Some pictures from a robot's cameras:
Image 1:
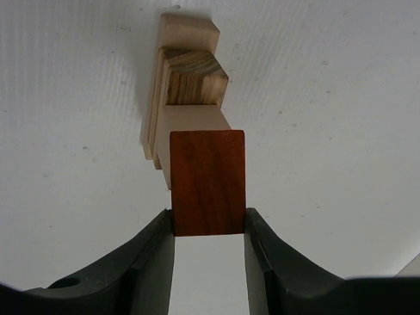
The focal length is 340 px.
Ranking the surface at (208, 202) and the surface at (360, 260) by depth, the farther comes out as the surface at (360, 260).
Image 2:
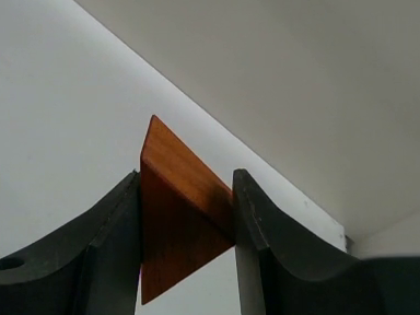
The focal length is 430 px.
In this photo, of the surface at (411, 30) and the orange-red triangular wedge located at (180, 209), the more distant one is the surface at (411, 30).
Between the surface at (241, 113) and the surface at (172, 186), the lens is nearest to the surface at (172, 186).
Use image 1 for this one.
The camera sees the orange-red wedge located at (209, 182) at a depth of 135mm.
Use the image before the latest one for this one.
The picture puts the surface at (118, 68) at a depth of 194mm.
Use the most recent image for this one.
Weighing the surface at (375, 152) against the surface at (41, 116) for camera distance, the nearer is the surface at (41, 116).
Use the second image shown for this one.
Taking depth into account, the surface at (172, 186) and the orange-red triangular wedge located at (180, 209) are 8mm apart.
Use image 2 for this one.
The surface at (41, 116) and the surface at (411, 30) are 532mm apart.
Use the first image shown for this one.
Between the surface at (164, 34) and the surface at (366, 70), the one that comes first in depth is the surface at (164, 34).
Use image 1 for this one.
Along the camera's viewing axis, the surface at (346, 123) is 278mm out.
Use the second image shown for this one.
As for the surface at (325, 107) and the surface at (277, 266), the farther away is the surface at (325, 107).
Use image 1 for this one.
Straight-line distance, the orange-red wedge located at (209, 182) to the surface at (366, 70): 177mm.
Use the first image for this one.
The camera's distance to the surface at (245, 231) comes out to 136mm.
